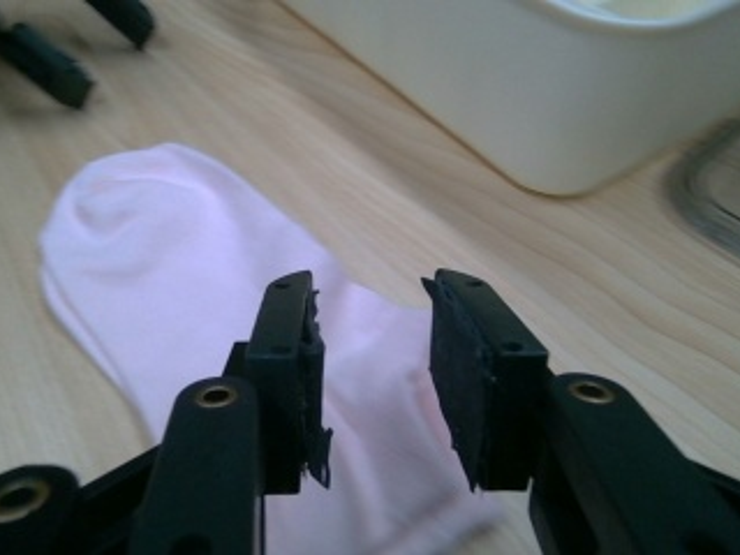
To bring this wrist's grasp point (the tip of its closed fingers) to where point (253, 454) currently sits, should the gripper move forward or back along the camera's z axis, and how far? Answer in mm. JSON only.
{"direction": "back", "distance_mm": 56}

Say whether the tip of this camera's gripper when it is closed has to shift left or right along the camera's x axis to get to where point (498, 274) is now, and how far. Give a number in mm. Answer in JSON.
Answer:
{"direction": "right", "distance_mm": 47}

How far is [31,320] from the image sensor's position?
0.171 metres

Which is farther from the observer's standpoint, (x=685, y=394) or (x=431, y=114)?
(x=431, y=114)

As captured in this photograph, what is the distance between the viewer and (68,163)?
22.3 centimetres

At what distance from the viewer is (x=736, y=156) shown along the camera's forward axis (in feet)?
0.782

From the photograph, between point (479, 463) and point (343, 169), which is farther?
point (343, 169)

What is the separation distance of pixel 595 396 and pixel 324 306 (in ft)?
0.385

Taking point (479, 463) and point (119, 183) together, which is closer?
point (479, 463)

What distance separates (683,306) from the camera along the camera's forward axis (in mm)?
186

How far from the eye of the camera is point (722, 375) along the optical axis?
0.170 meters

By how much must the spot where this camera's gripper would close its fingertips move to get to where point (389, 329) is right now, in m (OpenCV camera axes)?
(0.006, 0.011, 0.061)

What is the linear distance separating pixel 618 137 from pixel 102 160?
0.216m

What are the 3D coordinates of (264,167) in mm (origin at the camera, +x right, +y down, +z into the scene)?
(-48, -50, 226)

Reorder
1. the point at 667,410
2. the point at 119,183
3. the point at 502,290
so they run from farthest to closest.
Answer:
the point at 119,183 > the point at 502,290 > the point at 667,410

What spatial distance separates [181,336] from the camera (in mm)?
168

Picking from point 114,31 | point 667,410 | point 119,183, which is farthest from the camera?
point 114,31

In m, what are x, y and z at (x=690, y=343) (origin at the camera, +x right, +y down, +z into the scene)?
(0.107, 0.022, 0.177)

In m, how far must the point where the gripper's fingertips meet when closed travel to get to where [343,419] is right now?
0.056

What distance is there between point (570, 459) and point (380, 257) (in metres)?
0.137

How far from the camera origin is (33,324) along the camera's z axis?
16.9cm

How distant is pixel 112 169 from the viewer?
0.216 m

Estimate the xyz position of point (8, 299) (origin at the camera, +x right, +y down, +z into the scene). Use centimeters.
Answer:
(-13.4, 0.8, 17.6)

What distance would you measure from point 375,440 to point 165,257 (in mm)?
105

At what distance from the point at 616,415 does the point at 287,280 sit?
2.37 inches

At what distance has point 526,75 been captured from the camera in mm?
186

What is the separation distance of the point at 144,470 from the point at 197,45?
0.962ft
